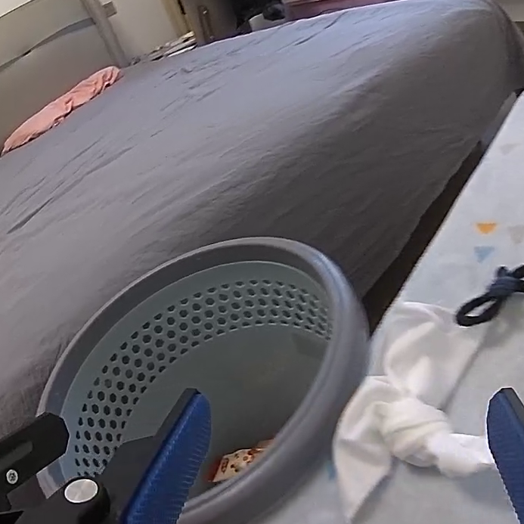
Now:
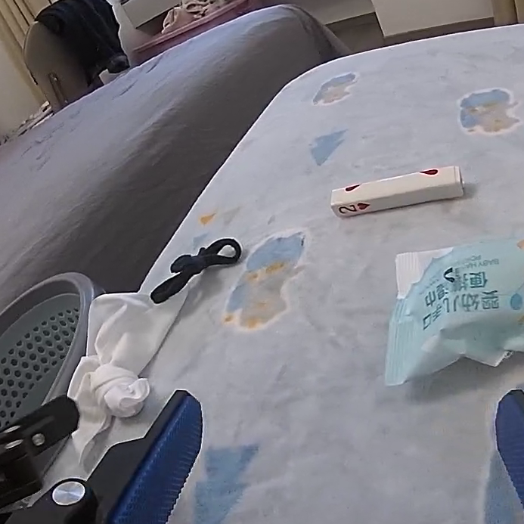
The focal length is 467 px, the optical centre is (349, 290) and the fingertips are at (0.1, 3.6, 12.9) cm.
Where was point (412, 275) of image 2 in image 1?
out of view
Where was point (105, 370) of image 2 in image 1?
[413, 406]
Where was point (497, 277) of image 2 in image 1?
out of view
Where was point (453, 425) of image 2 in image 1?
out of view
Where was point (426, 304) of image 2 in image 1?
out of view
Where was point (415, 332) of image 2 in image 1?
out of view
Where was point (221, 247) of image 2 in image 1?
out of view
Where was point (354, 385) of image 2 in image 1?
out of view
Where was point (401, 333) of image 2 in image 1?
out of view
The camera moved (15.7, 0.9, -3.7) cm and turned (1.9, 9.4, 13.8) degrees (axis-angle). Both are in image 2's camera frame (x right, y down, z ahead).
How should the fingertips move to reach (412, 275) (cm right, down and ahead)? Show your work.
In image 1: out of view, so can't triangulate
Depth by eye ≈ 23.2 cm
Right of the camera = (x - centre x) × depth / focal length = (412 - 349) × 23.2 / 467 = 3.1 cm
Down from the camera = (y - centre y) × depth / focal length = (275 - 290) × 23.2 / 467 = -0.7 cm
From the fingertips = (right, down, depth) - fingertips = (3.1, -0.7, 23.2) - (0.1, 3.6, 12.9) = (3.0, -4.3, 10.3) cm
Would closing now pinch that exact spot? no
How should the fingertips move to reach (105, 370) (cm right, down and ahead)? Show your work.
In image 1: (413, 406)
Lens distortion: too large to triangulate
Depth by eye ≈ 25.3 cm
Right of the camera ≈ -14.8 cm
Down from the camera ≈ 4.8 cm
From the fingertips = (right, down, depth) - fingertips = (-14.8, 4.8, 25.3) - (0.1, 3.6, 12.9) = (-14.9, 1.2, 12.4) cm
Would closing now pinch that exact spot? no
